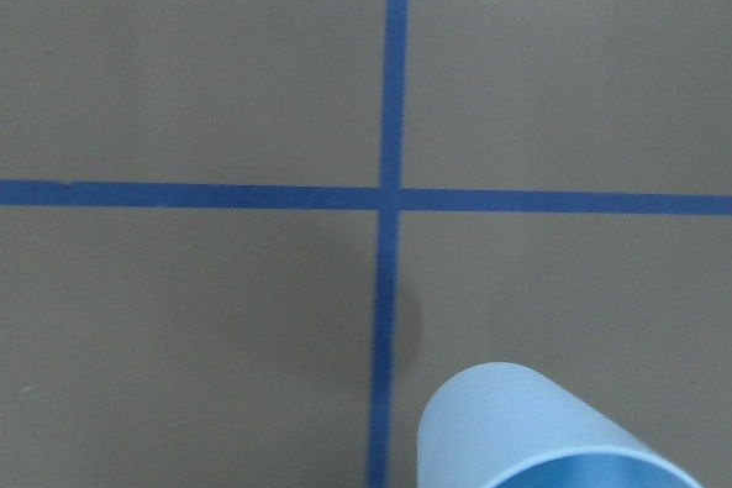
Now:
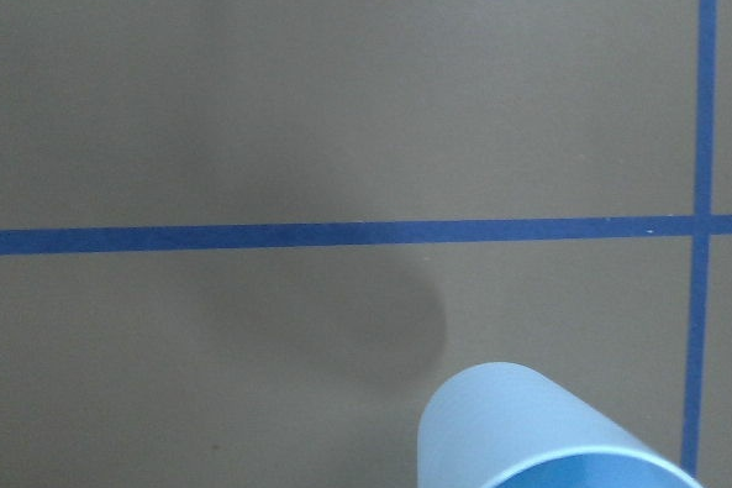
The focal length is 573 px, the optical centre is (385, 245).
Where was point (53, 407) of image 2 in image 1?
[593, 342]
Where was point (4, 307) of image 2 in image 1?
[566, 257]
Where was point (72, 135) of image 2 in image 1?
[624, 119]
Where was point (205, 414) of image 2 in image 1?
[696, 352]
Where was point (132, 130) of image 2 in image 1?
[666, 117]
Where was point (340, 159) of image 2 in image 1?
out of view
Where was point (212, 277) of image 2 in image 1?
[710, 239]
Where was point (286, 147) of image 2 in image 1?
out of view
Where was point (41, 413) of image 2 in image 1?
[584, 347]
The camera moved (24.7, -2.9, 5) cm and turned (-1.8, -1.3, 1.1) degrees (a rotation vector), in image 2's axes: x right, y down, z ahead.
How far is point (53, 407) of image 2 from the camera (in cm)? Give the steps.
Same point in image 1: (593, 342)
Lens distortion: small
Corrected for the turn = (593, 342) rotated by (1.8, 1.3, -1.1) degrees = (608, 320)
Disparity in x = 608 − 53 = 555 px
Pixels from centre = 608 − 385 = 223 px
Depth = (focal length × move right − pixels from centre × move ahead) ÷ disparity = (573 × 24.7 − 223 × 5) ÷ 555 = (14153.1 − 1115) ÷ 555 = 13038.1 ÷ 555 = 23.5 cm
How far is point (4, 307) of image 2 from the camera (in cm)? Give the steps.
Same point in image 1: (566, 257)
Lens distortion: small
Corrected for the turn = (566, 257) rotated by (1.8, 1.3, -1.1) degrees = (580, 235)
Disparity in x = 580 − 4 = 576 px
Pixels from centre = 580 − 385 = 195 px
Depth = (focal length × move right − pixels from centre × move ahead) ÷ disparity = (573 × 24.7 − 195 × 5) ÷ 576 = (14153.1 − 975) ÷ 576 = 13178.1 ÷ 576 = 22.9 cm
